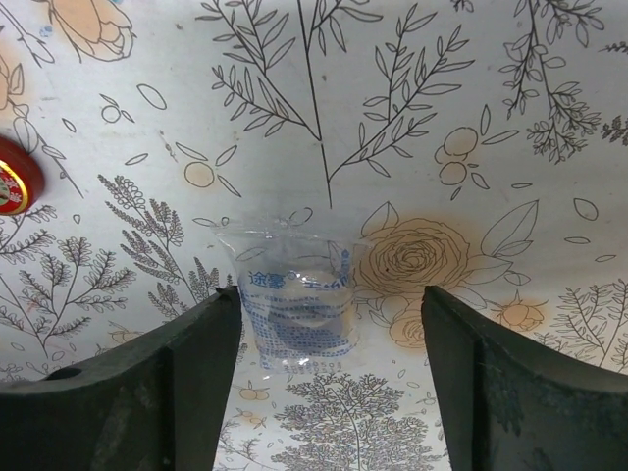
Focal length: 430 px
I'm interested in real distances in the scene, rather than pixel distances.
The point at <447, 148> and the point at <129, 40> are 8.7cm apart.
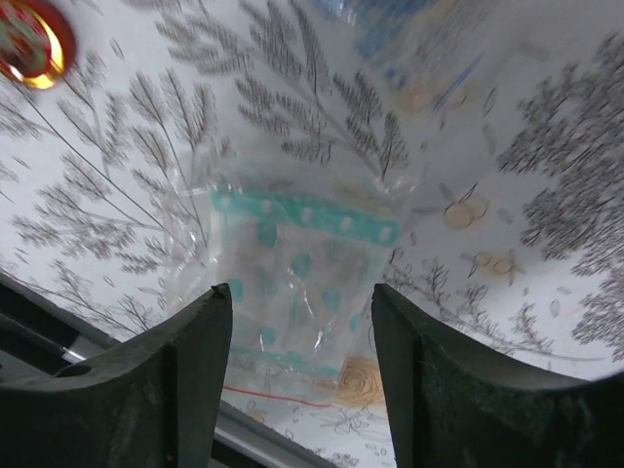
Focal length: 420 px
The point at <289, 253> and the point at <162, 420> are 9.0cm apart.
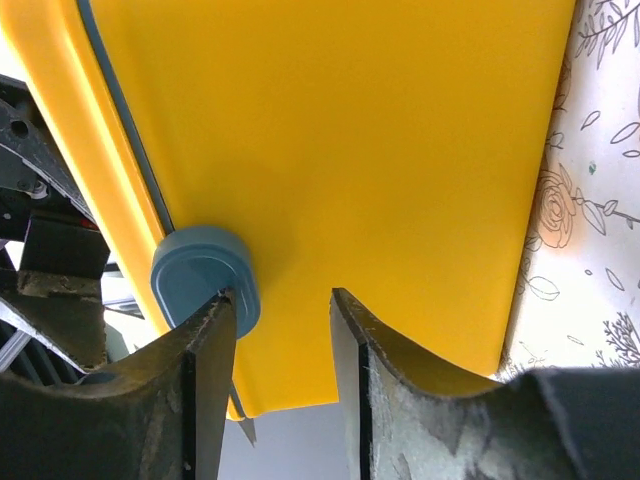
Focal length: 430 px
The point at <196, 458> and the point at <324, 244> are 8.3cm apart.
